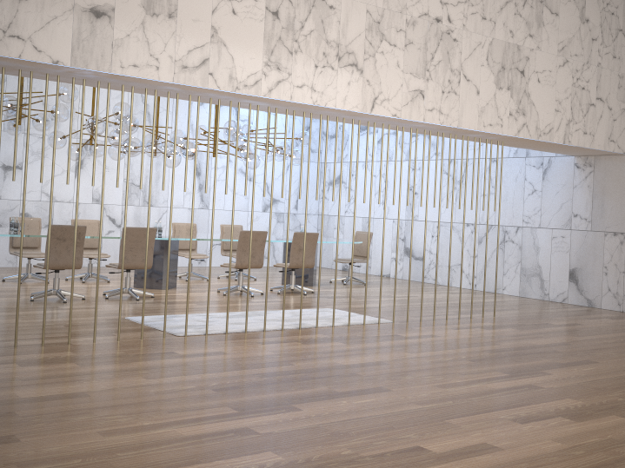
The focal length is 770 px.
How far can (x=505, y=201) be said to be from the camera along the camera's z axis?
1411 cm

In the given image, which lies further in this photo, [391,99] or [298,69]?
[391,99]

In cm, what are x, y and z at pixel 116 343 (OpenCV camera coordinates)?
(-185, 103, 731)

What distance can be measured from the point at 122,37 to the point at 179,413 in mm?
3666

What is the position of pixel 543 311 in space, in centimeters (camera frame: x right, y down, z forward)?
(351, 117, 1177)

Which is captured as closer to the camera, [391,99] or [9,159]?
[391,99]

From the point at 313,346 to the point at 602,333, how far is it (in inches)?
162

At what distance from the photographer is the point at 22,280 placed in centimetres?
1180

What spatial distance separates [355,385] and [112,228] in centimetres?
1042

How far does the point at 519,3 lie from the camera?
10355mm

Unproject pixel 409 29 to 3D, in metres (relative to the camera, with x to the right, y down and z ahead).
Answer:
(1.17, -2.46, 9.15)

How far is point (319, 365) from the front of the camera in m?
6.76

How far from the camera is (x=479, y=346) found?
8.26 m

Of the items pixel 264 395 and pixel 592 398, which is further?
pixel 592 398

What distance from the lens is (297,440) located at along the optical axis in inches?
180

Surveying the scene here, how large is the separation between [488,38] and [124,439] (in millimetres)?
7520

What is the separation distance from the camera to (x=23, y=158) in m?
14.3

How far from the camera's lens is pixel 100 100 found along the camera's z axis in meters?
15.1

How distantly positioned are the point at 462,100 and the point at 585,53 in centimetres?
281

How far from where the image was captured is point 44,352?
22.1 ft

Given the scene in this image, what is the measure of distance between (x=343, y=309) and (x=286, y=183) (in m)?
7.63

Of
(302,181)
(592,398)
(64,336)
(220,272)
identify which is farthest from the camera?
(302,181)

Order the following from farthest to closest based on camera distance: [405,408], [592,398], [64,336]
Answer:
[64,336] > [592,398] > [405,408]
